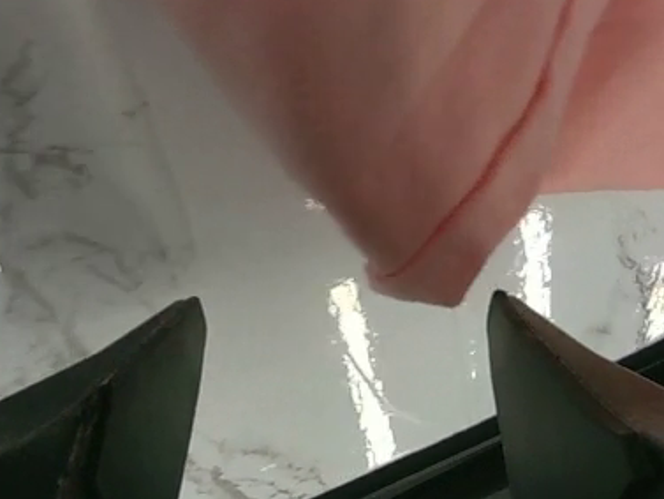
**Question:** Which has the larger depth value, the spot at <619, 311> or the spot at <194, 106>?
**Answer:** the spot at <619, 311>

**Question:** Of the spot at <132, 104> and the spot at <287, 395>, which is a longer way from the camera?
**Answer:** the spot at <287, 395>

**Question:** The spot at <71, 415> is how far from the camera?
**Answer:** about 8.5cm

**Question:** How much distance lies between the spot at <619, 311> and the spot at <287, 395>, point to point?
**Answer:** about 11.2cm

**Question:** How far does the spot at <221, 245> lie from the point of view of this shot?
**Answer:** about 15.9cm

